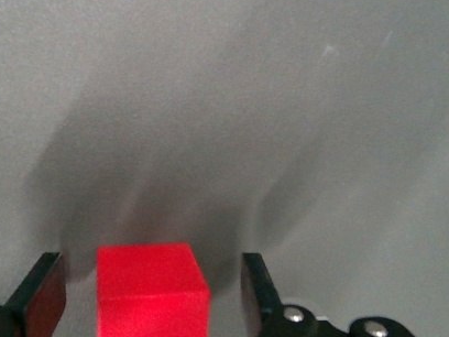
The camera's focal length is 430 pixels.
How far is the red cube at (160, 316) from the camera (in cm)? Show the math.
True span ≈ 3.3 cm
Edge pixels: (98, 316), (208, 316)
Span in pixels = 208 − 98 = 110 px
Depth = focal length × true span / span in pixels = 430 × 3.3 / 110 = 12.9 cm
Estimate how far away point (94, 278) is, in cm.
15.9
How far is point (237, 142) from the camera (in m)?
0.159
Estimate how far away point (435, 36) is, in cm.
16.7
